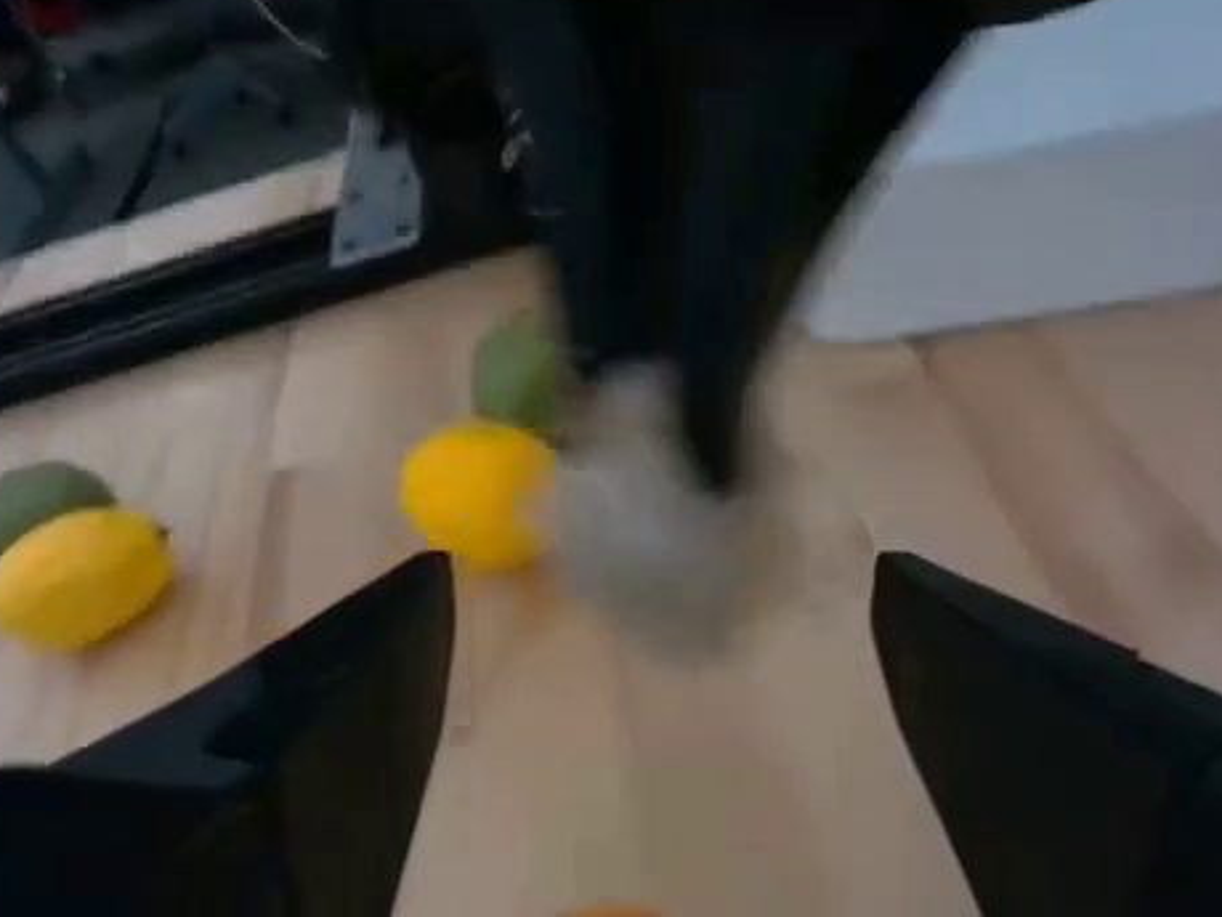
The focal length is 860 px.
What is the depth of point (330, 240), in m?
0.474
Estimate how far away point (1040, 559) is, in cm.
26.5
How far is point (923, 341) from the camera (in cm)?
34.0
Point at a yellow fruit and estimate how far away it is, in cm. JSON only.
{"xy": [81, 575], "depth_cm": 31.7}
